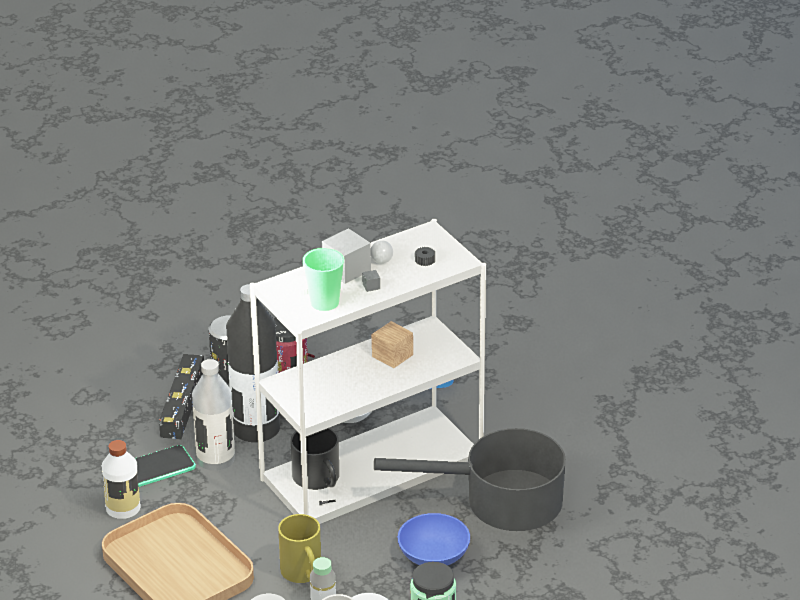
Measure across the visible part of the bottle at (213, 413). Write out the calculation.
Real span ≈ 6.7 cm
Edges: (194, 415), (232, 413)
Span in the image = √((232 − 194)² + (415 − 413)²) = 38 px
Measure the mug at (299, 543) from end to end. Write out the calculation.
Real span ≈ 11.5 cm
Edges: (299, 514), (299, 582)
Span in the image = 582 − 514 = 68 px
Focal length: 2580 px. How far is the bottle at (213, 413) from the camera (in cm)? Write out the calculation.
Distance = focal length × real span ÷ span in the image = 2580 × 6.7 ÷ 38 = 454.9 cm
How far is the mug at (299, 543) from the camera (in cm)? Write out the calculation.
Distance = focal length × real span ÷ span in the image = 2580 × 11.5 ÷ 68 = 436.3 cm
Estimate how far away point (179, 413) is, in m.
4.69
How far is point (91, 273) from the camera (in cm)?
512.2
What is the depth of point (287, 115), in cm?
559.6
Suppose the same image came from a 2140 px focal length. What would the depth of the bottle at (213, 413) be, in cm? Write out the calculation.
Distance = focal length × real span ÷ span in the image = 2140 × 6.7 ÷ 38 = 377.3 cm
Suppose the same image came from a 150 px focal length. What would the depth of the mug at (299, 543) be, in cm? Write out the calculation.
Distance = focal length × real span ÷ span in the image = 150 × 11.5 ÷ 68 = 25.4 cm
